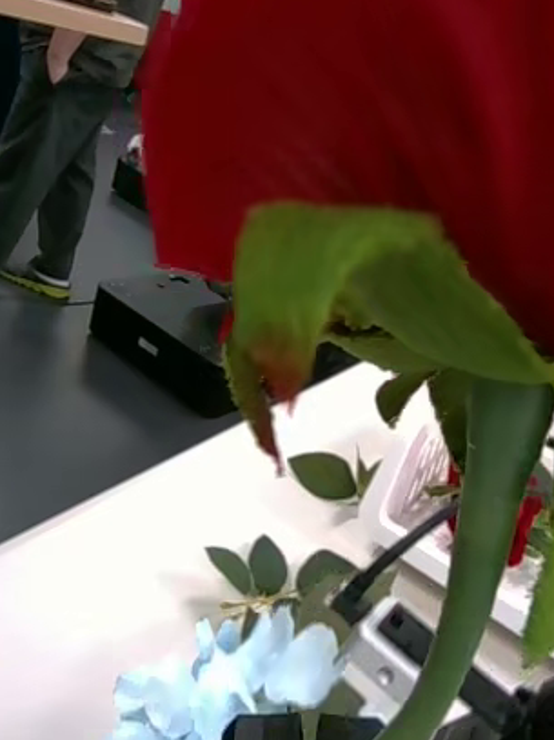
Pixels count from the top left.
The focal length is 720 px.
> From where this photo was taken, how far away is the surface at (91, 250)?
About 304 cm.
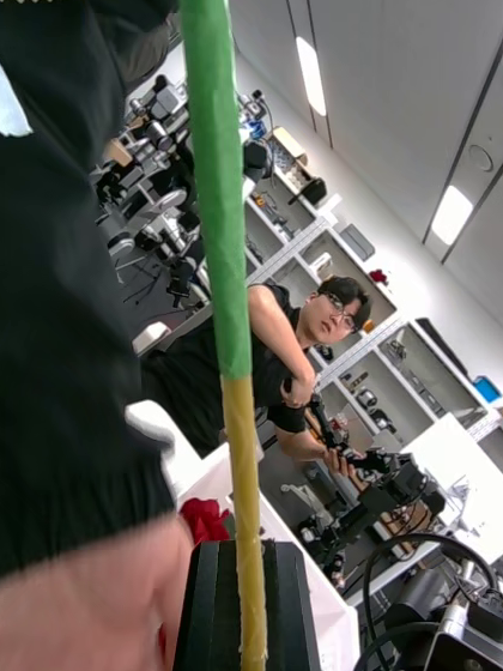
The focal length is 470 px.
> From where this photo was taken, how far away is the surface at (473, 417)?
About 514 cm.
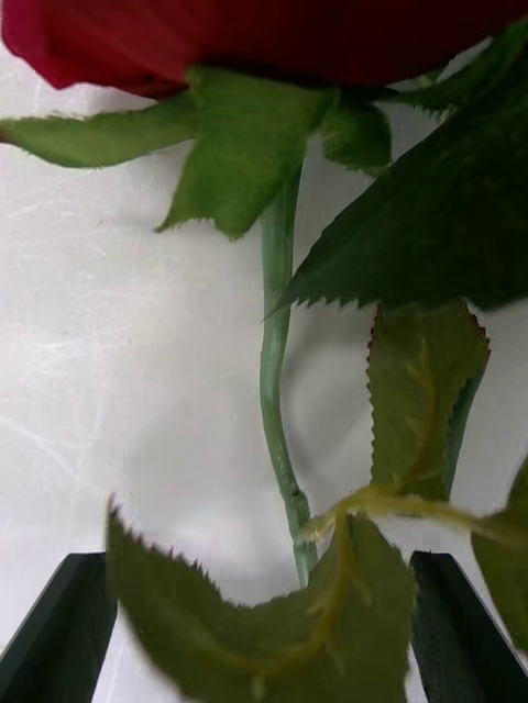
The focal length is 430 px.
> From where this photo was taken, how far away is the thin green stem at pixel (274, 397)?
About 10 cm.
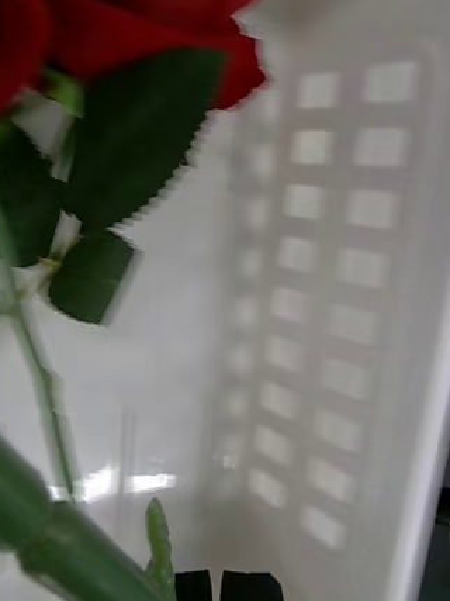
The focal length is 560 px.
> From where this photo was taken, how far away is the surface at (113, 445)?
About 26 cm.
